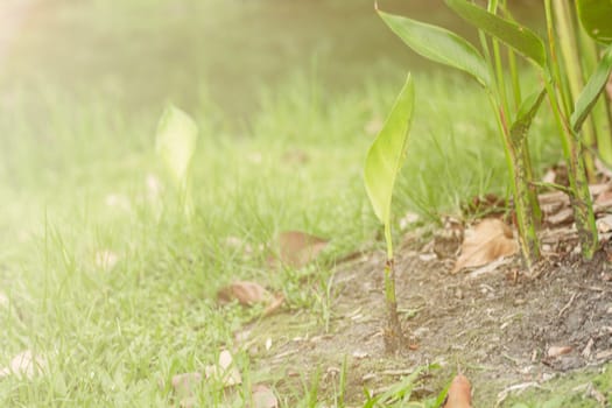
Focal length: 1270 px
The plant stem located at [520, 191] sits 1.2 m from the camera.
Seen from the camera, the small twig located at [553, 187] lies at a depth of 1.2 m.
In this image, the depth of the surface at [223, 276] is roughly 1.5 m.
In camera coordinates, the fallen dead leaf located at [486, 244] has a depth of 1.3 m.
